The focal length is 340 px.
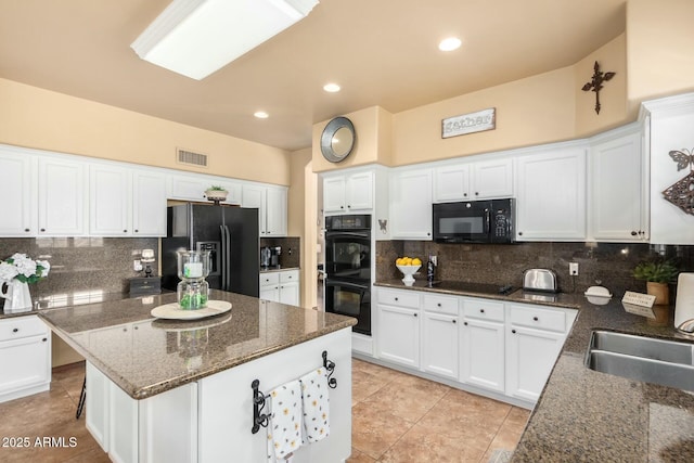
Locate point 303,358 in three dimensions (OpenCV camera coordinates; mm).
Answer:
(-213, 614, 1661)

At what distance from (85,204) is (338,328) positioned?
3.08m

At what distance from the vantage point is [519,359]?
2713 mm

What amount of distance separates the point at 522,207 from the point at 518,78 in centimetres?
111

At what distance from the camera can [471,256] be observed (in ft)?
11.6

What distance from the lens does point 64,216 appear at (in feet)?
10.7

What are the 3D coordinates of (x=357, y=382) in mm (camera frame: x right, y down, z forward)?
(97, 1414, 3219)

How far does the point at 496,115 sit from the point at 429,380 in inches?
99.1

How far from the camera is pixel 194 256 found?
76.2 inches

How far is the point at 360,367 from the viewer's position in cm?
359

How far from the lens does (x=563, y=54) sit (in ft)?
8.39

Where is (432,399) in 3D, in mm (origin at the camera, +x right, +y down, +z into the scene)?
(715, 1411, 2881)

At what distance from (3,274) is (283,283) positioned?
292 centimetres

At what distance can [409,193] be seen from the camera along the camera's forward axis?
146 inches

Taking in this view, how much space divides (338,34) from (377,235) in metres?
1.97

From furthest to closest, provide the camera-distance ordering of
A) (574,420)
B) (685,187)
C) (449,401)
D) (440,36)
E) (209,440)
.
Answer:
(449,401) > (440,36) > (685,187) > (209,440) > (574,420)

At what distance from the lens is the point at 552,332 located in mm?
2557

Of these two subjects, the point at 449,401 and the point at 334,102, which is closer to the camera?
the point at 449,401

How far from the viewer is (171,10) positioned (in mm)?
1844

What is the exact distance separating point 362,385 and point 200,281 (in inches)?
74.2

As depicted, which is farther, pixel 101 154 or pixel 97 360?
pixel 101 154

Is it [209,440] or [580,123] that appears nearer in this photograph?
[209,440]

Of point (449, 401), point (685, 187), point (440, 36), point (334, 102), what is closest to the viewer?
point (685, 187)
